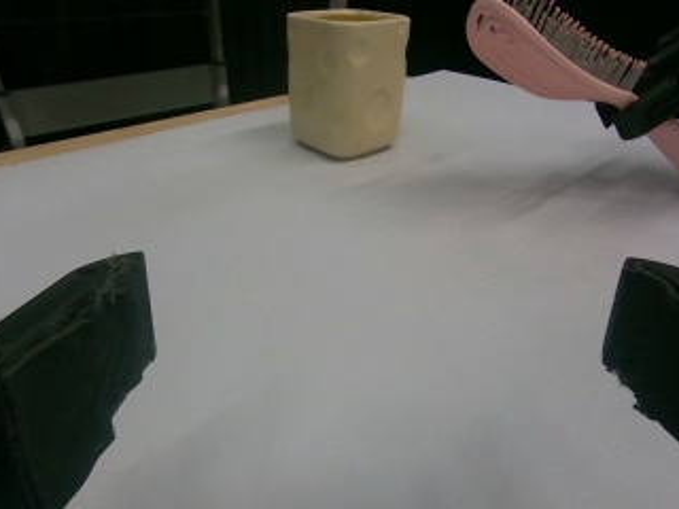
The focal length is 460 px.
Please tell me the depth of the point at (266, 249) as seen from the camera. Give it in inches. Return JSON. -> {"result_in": 11.1}
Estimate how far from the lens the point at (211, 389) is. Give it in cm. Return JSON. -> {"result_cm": 19.0}
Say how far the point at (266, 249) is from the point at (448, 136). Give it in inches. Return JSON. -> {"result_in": 10.6}
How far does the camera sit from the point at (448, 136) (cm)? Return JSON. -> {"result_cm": 46.7}
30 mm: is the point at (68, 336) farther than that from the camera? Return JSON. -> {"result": true}
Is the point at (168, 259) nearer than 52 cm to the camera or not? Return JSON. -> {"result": true}
